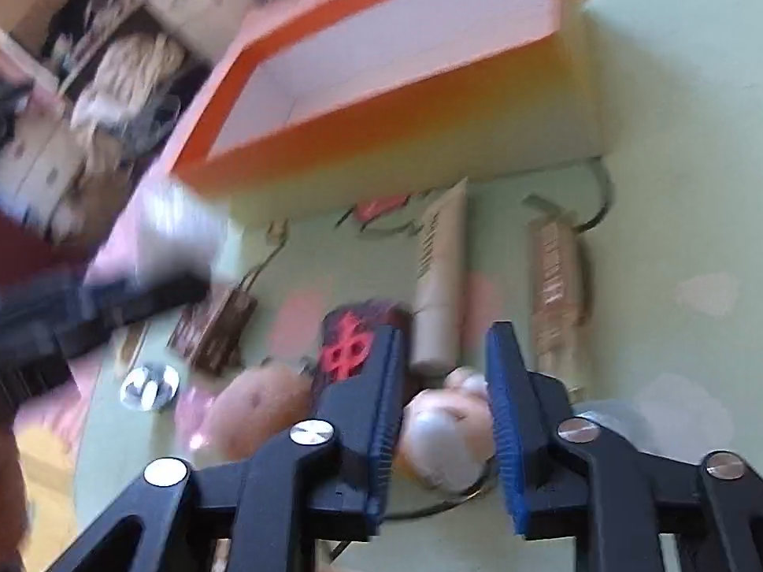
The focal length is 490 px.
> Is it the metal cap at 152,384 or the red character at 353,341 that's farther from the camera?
metal cap
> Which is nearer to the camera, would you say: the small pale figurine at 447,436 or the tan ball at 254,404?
small pale figurine
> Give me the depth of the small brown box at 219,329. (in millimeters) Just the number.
244
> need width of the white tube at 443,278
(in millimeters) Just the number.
19
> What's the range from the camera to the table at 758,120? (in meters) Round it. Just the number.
0.17
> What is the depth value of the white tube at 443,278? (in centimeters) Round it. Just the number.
19
